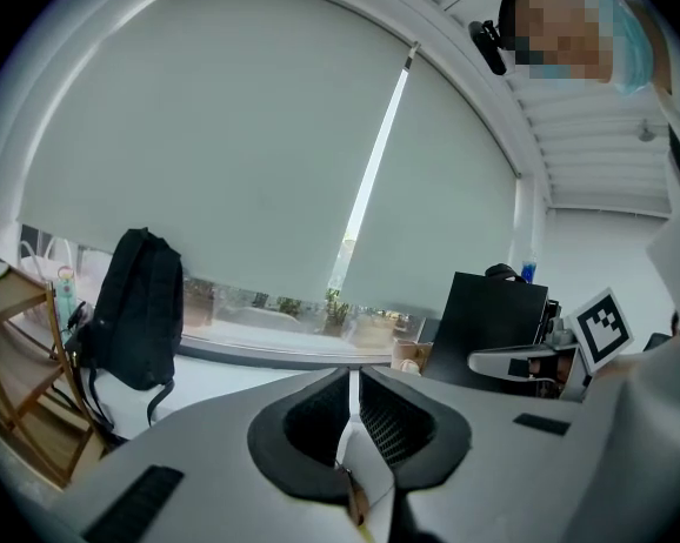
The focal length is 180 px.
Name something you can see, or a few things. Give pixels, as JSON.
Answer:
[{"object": "backpack", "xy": [134, 309]}]

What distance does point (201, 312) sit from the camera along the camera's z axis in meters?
0.743

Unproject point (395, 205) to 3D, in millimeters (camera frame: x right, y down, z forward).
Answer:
(259, -315, 783)

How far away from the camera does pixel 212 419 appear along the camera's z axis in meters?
0.046

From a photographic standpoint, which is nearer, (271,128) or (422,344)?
(271,128)

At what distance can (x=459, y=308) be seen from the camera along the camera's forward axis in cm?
59.2

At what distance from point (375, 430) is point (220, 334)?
0.986 m

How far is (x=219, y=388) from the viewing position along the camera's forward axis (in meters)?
0.513

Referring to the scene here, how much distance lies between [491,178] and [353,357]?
5.936 feet

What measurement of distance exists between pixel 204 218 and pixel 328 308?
75.6 centimetres

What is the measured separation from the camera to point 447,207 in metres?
0.926

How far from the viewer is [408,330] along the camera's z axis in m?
1.218

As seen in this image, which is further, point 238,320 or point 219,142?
point 238,320

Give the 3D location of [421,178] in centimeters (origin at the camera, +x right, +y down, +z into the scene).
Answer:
(42.6, -50.3, 82.6)

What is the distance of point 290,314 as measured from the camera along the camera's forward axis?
0.938 m

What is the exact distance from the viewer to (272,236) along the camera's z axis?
62.9 centimetres

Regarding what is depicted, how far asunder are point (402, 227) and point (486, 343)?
0.611 metres
